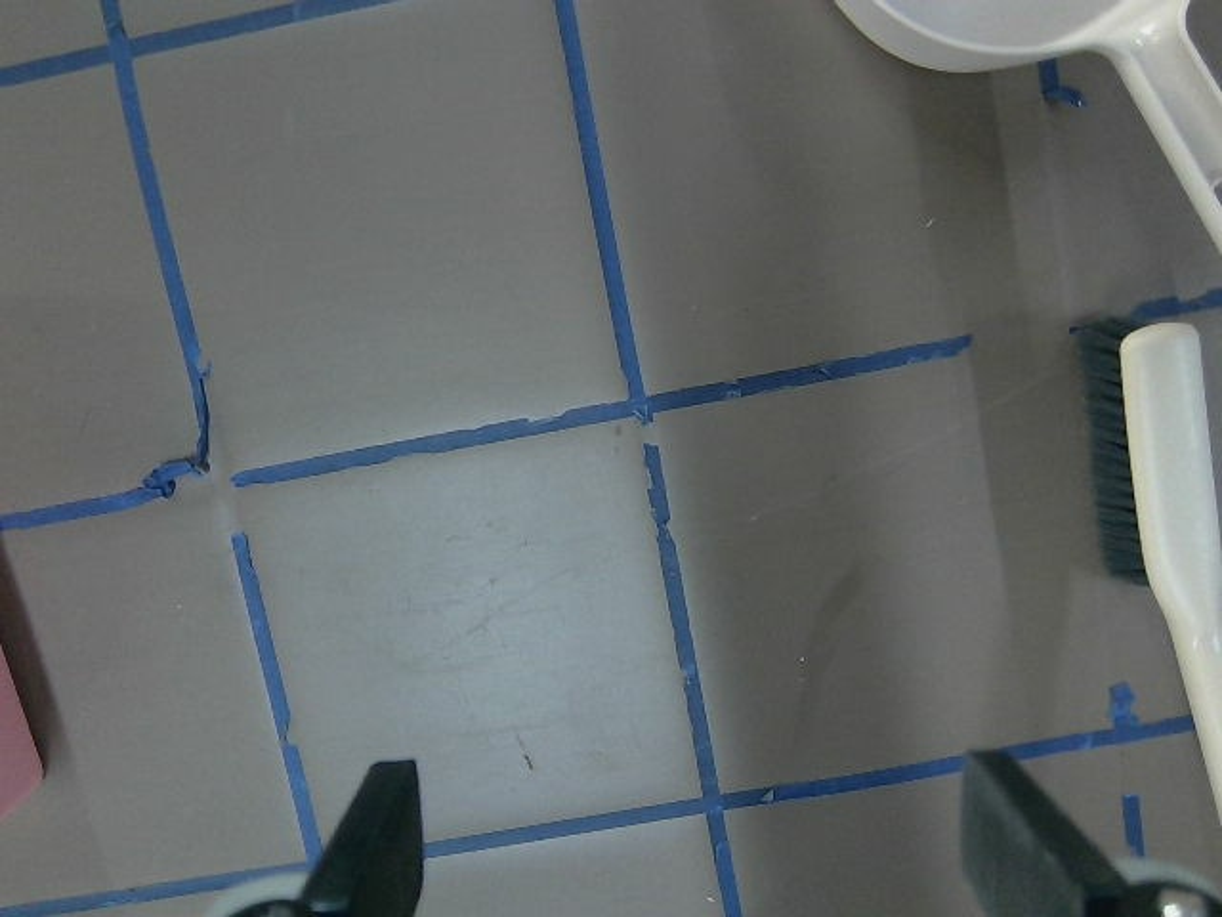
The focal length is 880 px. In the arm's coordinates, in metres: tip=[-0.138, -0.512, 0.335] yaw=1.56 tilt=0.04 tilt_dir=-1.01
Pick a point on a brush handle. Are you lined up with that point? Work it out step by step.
Brush handle: at (1159, 354)
Where the gripper would land: (657, 486)
Offset right in the image: about 0.248 m
Offset up in the image: about 0.073 m
Image right, in the arm's axes = (cos(yaw), sin(yaw)) = (cos(1.56), sin(1.56)) = (0.011, 1.000)
Image up, in the arm's axes = (-sin(yaw), cos(yaw)) = (-1.000, 0.011)
Move = offset right * image right + offset up * image up = 0.248 * (0.011, 1.000) + 0.073 * (-1.000, 0.011) = (-0.070, 0.249) m
Goal = tip + move = (-0.138, -0.512) + (-0.070, 0.249) = (-0.208, -0.263) m
Length of the move = sqrt((-0.070)^2 + 0.249^2) = 0.259 m
Lined up (within 0.02 m)? 0.259 >= 0.02, so no
